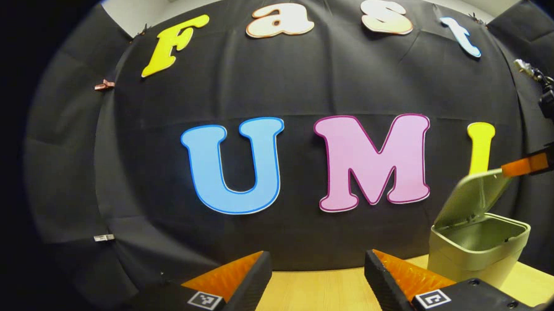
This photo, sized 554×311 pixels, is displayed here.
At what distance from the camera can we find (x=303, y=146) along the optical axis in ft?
1.785

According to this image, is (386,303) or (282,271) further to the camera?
(282,271)

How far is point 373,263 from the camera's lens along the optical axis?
10.2 cm

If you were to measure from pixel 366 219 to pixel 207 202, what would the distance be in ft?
1.653

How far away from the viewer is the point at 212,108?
0.573 meters

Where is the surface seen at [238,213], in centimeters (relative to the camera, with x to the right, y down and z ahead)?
(-12.5, 19.9, 58.4)

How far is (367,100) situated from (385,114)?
0.227ft

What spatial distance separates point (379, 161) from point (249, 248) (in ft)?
1.744

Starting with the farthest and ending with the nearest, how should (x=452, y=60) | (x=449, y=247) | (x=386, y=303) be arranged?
(x=452, y=60) → (x=449, y=247) → (x=386, y=303)

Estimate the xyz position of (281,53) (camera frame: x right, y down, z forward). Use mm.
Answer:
(-3, -358, 539)

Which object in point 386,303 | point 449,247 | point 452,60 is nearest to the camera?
point 386,303

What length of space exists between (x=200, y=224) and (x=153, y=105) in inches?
20.28

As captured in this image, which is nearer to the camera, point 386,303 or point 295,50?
point 386,303

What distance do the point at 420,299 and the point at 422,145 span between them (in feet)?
1.909

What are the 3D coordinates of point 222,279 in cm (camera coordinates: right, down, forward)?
(-3.7, 8.2, 9.4)

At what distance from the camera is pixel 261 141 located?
1.829 ft

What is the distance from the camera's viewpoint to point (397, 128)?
492mm

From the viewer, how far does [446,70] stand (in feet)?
1.406

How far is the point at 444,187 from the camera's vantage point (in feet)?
1.506

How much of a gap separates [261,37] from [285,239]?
0.746 metres

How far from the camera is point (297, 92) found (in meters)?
0.536

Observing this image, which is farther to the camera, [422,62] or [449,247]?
[422,62]

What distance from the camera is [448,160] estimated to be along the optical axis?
0.457 m
